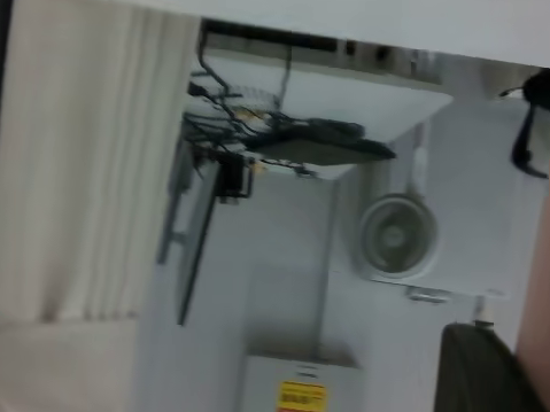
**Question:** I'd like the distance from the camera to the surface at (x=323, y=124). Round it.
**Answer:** ~153 cm

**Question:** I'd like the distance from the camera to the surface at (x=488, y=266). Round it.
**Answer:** ~268 cm

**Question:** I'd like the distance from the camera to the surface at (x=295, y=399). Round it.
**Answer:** ~304 cm

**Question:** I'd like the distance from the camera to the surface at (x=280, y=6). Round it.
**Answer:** ~64 cm

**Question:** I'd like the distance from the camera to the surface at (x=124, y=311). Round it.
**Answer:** ~76 cm

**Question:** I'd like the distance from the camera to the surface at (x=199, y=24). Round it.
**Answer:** ~76 cm

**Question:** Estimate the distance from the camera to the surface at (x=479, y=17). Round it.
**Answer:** ~60 cm

